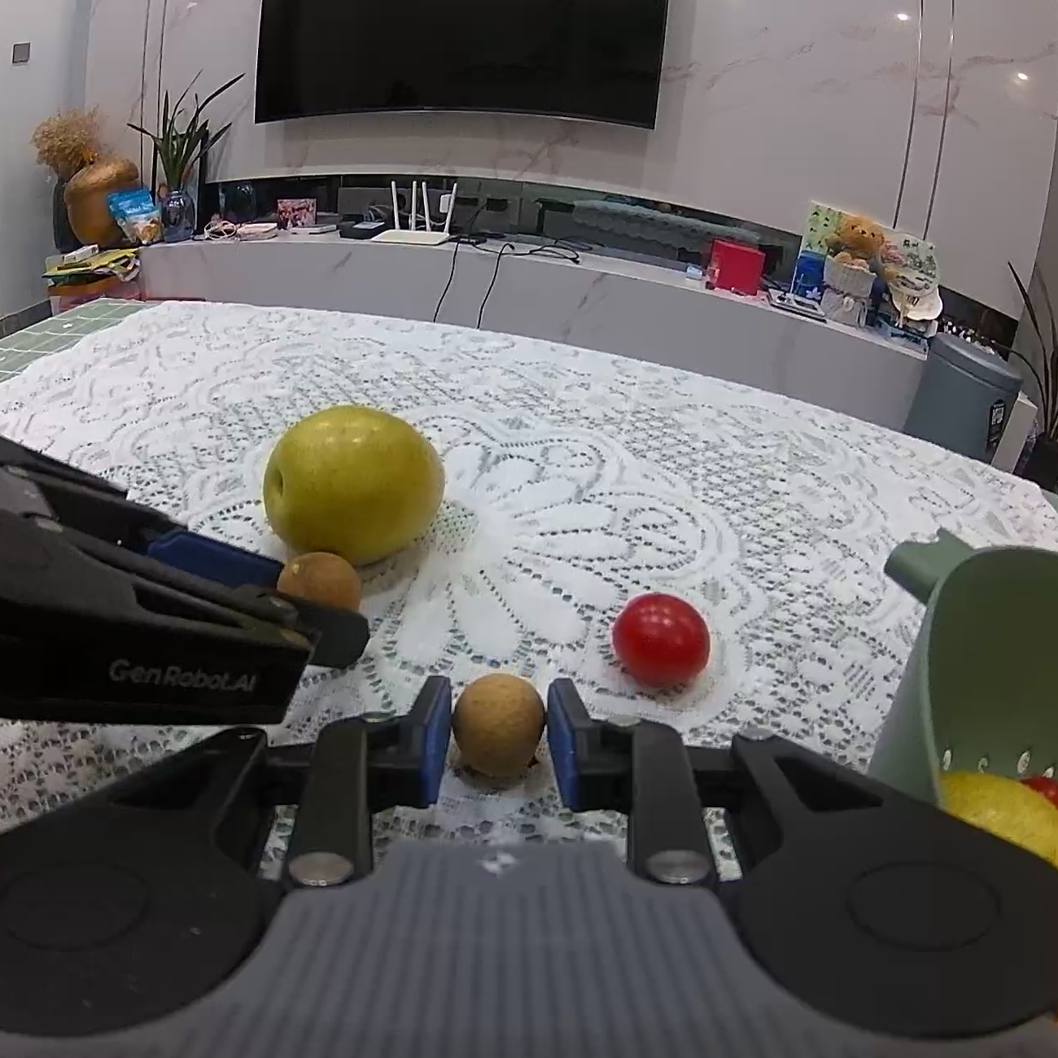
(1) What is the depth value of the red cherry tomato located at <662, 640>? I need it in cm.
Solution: 18.2 centimetres.
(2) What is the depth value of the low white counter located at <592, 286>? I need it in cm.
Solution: 136.2 centimetres.
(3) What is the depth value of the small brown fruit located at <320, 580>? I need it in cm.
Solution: 18.8 centimetres.
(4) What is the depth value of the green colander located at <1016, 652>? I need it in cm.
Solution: 14.1 centimetres.
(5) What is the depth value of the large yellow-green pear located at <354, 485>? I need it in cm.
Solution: 19.5 centimetres.
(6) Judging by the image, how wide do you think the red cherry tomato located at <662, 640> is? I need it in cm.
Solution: 3.2 centimetres.
